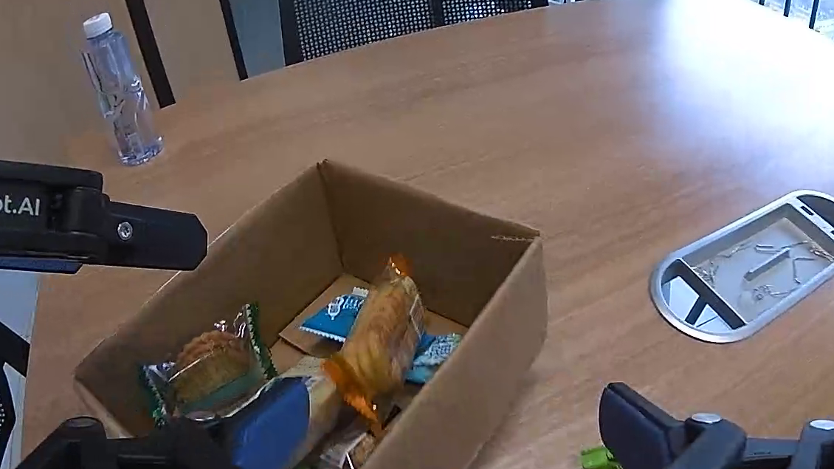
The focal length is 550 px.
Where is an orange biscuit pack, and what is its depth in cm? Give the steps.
Position in the image: (382, 341)
Edge pixels: (350, 331), (412, 358)
Apparent size = √((412 − 350)² + (358 − 331)²) = 68 px
Physical size ≈ 3.7 cm
Depth = focal length × physical size / apparent size = 550 × 3.7 / 68 = 29.9 cm
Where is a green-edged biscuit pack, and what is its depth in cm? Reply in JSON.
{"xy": [212, 360], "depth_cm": 27.9}
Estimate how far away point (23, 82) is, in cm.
152.0
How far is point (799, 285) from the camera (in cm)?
37.3
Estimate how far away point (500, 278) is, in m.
0.309
